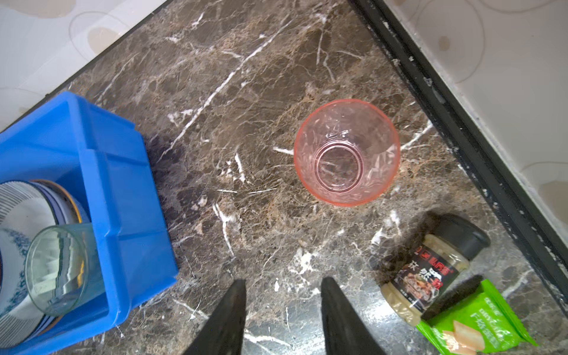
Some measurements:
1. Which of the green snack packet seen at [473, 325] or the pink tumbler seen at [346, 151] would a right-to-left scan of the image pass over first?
the green snack packet
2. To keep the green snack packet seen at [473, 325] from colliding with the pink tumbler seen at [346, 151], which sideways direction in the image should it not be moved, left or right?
left
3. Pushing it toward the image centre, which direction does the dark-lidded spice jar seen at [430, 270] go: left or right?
left
